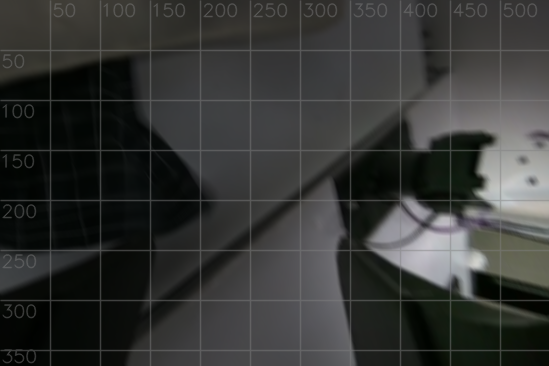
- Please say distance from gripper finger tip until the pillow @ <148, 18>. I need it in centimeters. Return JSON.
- {"estimate_cm": 18.6}
